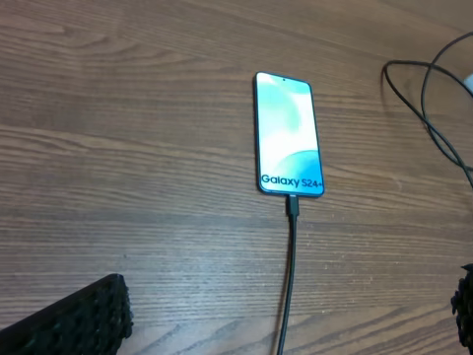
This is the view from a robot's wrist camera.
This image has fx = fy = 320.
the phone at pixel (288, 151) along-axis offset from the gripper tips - 26.3 cm.
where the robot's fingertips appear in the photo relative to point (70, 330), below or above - Above.
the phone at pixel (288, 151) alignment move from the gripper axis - Right by 0.5 cm / down by 5.9 cm.
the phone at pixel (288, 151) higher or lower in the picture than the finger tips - Higher.
